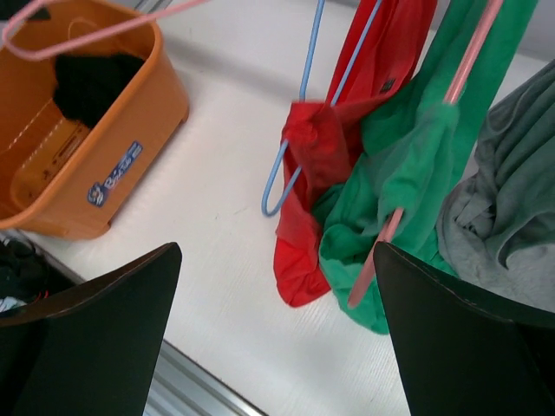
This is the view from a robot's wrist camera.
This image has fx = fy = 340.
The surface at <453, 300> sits 84 mm from the camera.
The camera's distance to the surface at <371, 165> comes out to 389 mm.
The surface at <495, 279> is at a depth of 418 mm.
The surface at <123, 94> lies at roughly 471 mm from the camera.
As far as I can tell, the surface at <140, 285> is 109 mm from the camera.
